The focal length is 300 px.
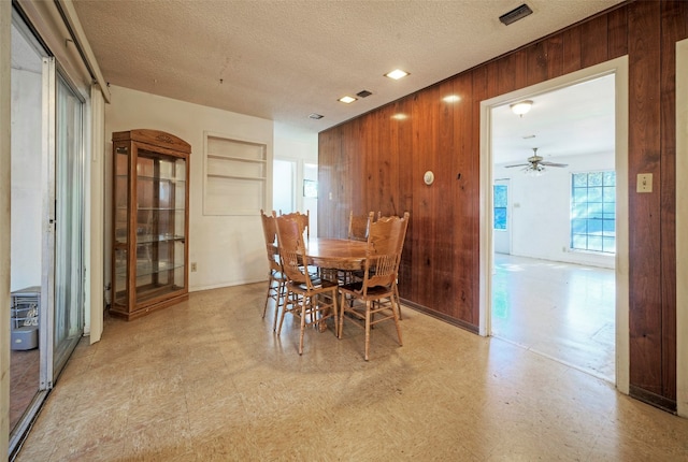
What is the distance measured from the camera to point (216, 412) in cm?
162

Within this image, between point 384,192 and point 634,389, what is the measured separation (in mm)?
2690

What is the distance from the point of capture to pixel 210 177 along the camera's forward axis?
4.19m

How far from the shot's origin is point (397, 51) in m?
2.47

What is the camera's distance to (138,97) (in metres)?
3.40

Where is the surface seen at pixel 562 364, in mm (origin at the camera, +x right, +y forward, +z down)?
(1559, 2158, 954)

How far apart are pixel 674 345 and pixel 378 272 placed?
1.73 metres

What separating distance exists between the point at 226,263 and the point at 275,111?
2169 millimetres

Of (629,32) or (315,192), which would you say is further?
(315,192)

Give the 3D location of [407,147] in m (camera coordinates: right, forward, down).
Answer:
(0.71, 3.38, -0.93)

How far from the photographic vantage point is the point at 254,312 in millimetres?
3209

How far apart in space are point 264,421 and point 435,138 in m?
2.78

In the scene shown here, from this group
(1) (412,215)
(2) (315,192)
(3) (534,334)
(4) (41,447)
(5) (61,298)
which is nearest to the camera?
(4) (41,447)

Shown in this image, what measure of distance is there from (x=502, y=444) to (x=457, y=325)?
1480 mm

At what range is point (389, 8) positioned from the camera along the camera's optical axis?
1961mm

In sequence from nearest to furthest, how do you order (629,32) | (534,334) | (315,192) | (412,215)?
(629,32), (534,334), (412,215), (315,192)

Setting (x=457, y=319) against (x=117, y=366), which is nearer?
(x=117, y=366)

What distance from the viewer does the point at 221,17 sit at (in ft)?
6.84

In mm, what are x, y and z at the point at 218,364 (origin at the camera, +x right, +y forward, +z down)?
(-875, 2115, 935)

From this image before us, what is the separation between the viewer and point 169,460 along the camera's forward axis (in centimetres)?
130

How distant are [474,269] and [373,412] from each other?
1.63 metres

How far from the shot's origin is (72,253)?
2328 mm

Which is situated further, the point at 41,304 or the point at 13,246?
the point at 13,246
